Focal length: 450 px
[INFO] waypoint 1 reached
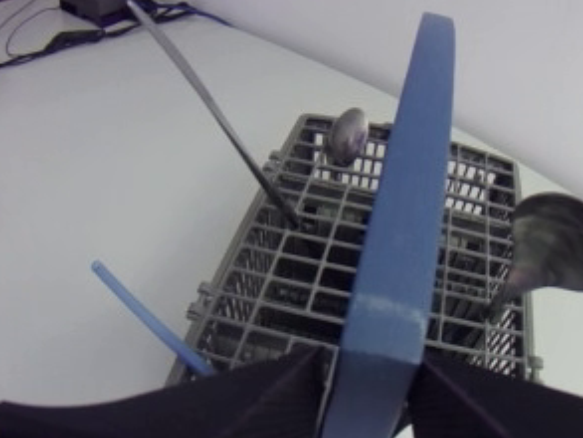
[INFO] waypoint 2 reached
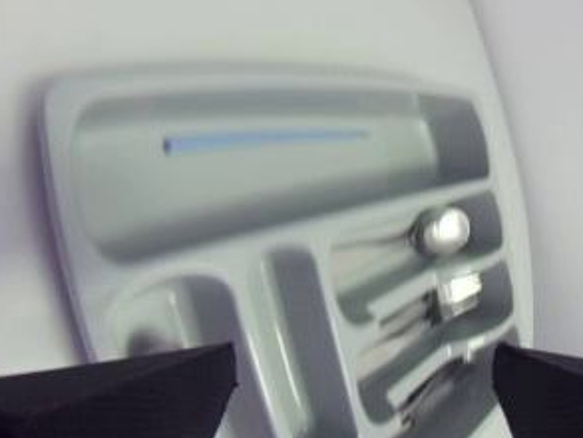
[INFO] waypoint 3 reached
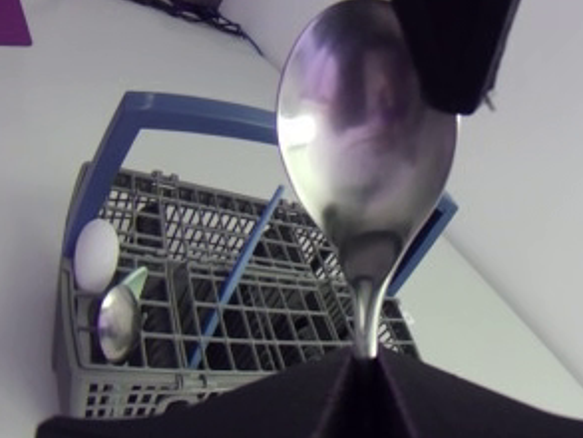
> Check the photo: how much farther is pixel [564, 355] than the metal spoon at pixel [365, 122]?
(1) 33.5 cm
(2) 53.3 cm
2
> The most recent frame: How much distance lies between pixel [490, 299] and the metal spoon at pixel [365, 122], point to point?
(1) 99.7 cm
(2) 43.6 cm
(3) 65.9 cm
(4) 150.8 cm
3
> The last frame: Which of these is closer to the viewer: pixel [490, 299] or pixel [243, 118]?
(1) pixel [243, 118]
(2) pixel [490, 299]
1
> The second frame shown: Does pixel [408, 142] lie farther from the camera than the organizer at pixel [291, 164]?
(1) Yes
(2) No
1
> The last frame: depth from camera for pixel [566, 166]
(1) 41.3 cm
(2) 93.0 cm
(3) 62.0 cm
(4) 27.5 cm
3
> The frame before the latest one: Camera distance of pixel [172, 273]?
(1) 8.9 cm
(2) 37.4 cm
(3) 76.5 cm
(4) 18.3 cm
4
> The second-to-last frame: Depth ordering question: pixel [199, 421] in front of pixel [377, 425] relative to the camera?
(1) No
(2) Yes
2
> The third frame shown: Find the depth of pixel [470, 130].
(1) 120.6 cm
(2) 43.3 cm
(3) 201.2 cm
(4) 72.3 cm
4
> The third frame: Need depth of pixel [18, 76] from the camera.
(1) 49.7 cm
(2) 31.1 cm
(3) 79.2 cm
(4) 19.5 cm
1
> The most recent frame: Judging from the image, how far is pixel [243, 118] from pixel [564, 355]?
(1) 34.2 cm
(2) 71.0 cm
2
